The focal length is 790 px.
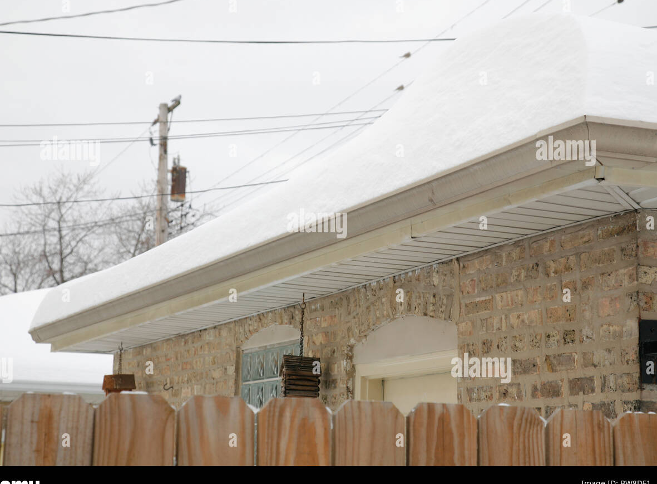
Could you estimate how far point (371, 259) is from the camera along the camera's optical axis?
492cm

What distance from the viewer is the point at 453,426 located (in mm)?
2209

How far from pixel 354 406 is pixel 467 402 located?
2757 millimetres

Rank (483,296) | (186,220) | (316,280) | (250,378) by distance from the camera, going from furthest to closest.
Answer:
(186,220) > (250,378) > (316,280) > (483,296)

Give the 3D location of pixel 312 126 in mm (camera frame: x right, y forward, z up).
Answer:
(-405, 19697, 2898)

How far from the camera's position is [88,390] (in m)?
12.2

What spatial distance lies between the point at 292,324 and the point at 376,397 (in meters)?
1.11

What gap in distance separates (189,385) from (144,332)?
2.39 feet

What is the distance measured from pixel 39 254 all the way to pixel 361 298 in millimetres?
23168

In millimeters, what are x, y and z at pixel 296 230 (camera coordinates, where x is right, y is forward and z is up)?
(-192, 4663, 66)

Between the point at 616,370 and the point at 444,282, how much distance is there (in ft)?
4.55

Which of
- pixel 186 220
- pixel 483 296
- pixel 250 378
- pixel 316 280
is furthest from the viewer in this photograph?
pixel 186 220

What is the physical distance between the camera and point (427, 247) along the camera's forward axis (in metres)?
4.61

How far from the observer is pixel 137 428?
1.84 meters

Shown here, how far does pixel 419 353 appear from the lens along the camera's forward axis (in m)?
5.26

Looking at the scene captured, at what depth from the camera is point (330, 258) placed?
471cm

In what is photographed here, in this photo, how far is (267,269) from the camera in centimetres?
522

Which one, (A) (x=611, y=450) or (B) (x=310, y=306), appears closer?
(A) (x=611, y=450)

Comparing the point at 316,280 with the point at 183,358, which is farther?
the point at 183,358

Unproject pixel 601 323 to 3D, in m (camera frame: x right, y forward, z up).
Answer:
(1.36, 3.93, -0.41)

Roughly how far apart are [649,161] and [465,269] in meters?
1.78

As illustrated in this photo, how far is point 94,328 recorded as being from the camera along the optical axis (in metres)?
7.93

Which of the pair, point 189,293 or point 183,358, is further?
point 183,358
